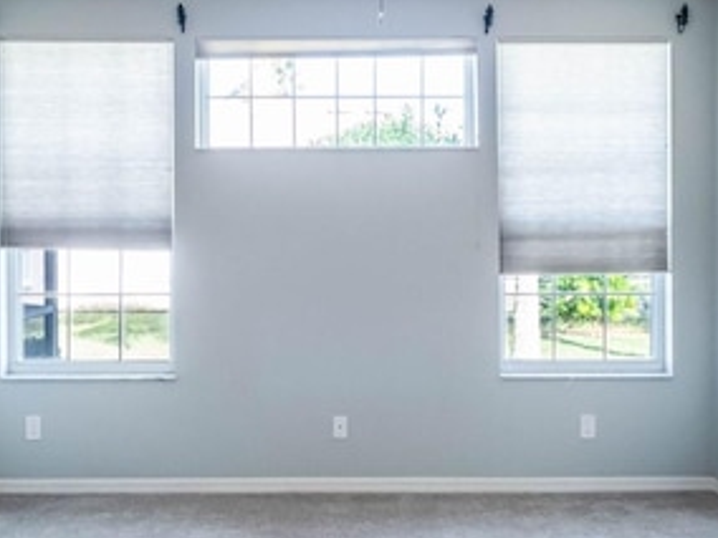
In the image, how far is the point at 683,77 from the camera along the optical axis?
391cm

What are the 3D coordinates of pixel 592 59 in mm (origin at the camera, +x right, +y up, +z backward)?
(1216, 1097, -3932)

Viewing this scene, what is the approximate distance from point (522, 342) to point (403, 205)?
38.2 inches

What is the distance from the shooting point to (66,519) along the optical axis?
3.62 meters

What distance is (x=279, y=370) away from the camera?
3961 millimetres

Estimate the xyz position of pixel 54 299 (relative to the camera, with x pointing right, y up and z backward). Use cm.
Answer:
(-161, -15, -407)

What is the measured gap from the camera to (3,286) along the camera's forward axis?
13.1 ft

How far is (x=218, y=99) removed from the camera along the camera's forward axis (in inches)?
157

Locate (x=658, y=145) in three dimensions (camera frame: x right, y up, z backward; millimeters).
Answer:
(1564, 653, -3967)

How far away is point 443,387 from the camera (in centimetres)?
397

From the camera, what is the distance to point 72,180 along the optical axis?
3.92 metres

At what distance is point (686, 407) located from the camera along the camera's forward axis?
4.00 metres

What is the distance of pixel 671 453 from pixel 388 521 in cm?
156

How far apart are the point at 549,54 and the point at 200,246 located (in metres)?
2.06

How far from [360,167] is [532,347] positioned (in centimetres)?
132

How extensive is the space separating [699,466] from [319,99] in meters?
2.74

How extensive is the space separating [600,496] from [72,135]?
3256 millimetres

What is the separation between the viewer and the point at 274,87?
3.98 m
